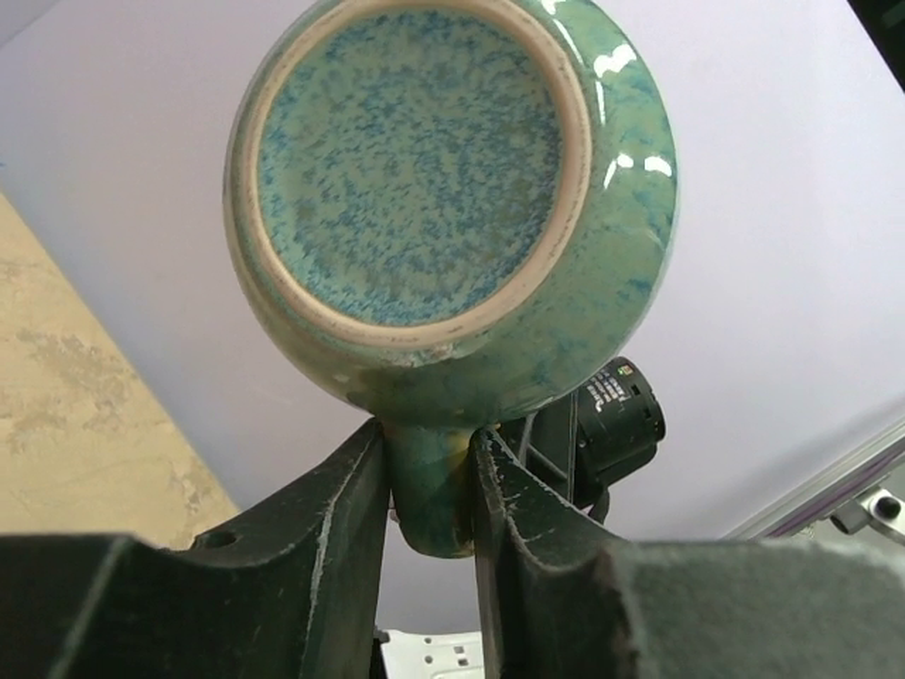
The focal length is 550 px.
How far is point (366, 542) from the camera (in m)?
0.110
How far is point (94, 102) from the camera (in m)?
0.675
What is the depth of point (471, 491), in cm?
12.1
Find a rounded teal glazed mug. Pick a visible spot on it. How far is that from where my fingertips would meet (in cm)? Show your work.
Where the fingertips would meet: at (431, 435), depth ≈ 14.8 cm
Rounded teal glazed mug: at (450, 187), depth ≈ 10.0 cm
Forward = object depth − fingertip depth = 10.0 − 14.8 = -4.8 cm
Right of the fingertips ≈ 0.6 cm
Down from the fingertips ≈ -5.3 cm
Straight-line distance = √(forward² + right² + down²) = √((-4.8)² + 0.6² + (-5.3)²) = 7.2 cm
